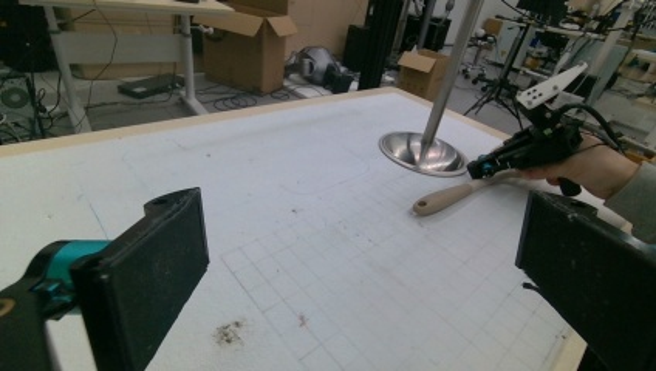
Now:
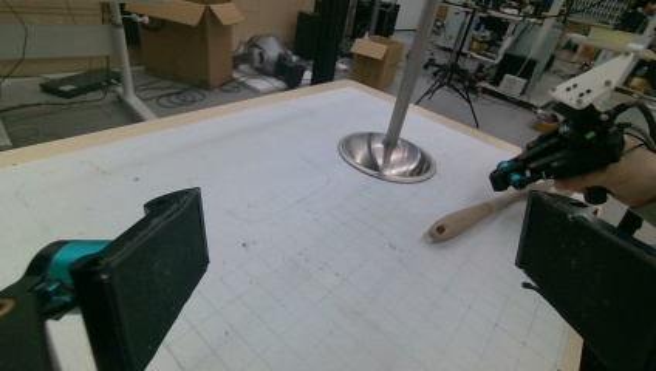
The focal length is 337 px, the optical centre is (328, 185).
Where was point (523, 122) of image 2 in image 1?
hidden
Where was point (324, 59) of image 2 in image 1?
[371, 71]
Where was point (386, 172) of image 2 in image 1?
[422, 166]
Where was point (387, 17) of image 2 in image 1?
[437, 32]
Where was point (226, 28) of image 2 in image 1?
[281, 39]
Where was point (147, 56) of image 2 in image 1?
[208, 63]
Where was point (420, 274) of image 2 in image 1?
[443, 248]
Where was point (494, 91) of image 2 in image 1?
hidden
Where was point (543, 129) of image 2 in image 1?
hidden
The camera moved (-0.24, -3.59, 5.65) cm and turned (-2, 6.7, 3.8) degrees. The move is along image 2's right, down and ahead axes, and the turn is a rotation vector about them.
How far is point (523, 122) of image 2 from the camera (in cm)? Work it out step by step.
In image 1: hidden, so can't triangulate
Depth by eye: about 285.0 cm
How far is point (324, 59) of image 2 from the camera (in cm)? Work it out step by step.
In image 1: (371, 71)
Lens distortion: small
With the camera's turn undone = (371, 71) rotated by (2, -6.7, -3.8) degrees = (324, 57)
Disparity in y = 57 - 59 = -2 px, too small to triangulate
Depth by eye: about 170.0 cm
